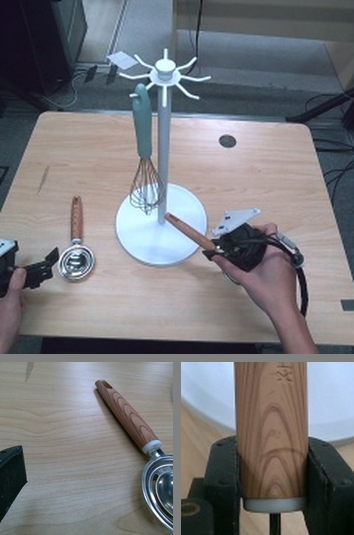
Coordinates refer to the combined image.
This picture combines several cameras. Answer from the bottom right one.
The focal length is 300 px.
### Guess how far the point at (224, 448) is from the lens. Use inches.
About 3.9 inches.

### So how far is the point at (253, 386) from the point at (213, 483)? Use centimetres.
They're about 3.4 centimetres apart.

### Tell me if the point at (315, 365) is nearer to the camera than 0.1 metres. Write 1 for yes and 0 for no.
0

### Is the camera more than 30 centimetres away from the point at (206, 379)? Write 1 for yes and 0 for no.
0

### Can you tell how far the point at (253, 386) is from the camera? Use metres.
Maybe 0.093 metres.

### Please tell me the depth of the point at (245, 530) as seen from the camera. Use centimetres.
It's roughly 16.8 centimetres from the lens.

